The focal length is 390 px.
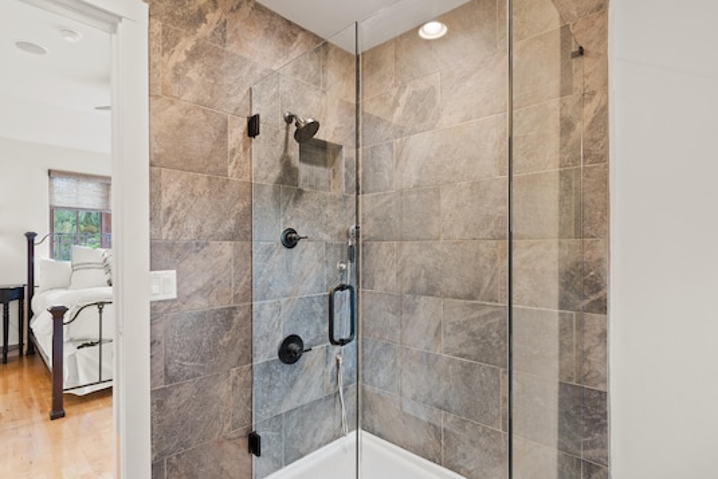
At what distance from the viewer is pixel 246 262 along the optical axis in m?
1.73

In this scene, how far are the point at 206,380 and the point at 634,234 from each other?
170 centimetres

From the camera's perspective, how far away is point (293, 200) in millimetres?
1740

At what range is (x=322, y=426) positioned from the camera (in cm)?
172

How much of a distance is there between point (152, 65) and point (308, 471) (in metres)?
1.77

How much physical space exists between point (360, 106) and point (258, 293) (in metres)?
0.91

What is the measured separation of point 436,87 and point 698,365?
127 cm

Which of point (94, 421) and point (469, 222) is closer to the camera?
point (469, 222)

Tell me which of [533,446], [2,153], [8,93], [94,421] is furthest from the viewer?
[2,153]

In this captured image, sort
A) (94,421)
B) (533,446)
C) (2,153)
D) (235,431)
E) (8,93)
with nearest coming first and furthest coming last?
1. (533,446)
2. (235,431)
3. (94,421)
4. (8,93)
5. (2,153)

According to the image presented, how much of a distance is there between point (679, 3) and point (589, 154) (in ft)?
1.68

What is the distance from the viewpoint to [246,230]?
173 centimetres

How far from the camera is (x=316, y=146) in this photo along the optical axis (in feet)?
5.53

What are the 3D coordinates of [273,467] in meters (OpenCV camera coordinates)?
(-0.39, 1.03, 1.72)

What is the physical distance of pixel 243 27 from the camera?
1.73 metres

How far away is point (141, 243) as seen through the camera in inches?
55.1

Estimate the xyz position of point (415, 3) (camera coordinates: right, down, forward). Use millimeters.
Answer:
(206, -873, 1488)

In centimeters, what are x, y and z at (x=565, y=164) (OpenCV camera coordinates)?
(73, -26, 142)

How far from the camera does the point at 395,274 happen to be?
1.59 metres

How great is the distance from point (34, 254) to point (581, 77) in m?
5.42

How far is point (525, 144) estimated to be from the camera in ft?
4.49

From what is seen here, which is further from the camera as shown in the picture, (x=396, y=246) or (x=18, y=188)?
(x=18, y=188)

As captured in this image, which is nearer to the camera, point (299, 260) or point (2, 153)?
point (299, 260)
